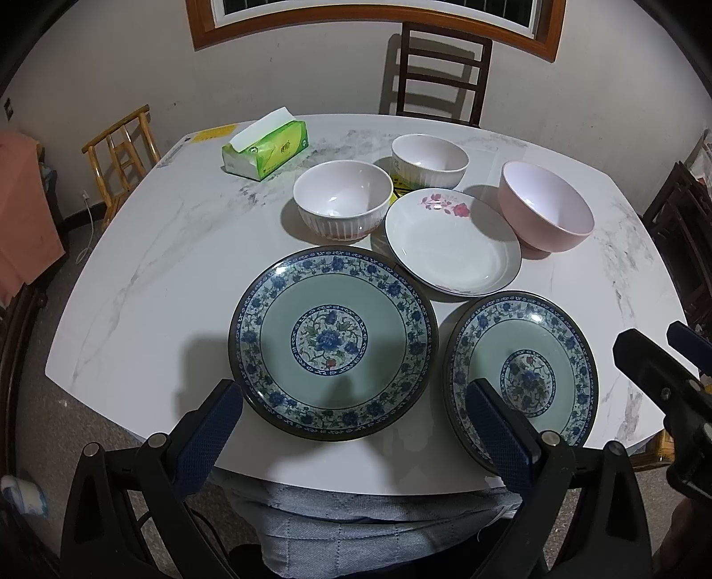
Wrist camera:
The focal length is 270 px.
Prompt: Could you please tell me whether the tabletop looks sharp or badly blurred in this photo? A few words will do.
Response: Reasonably sharp

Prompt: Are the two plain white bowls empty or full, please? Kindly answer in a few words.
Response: They look empty

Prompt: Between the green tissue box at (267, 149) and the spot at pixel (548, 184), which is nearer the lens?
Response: spot at pixel (548, 184)

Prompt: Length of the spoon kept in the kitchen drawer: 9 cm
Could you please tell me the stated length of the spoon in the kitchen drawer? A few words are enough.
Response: 9 cm

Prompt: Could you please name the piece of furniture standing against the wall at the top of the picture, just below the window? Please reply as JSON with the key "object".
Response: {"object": "chair"}

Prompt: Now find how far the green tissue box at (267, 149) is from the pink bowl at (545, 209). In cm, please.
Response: 45.3

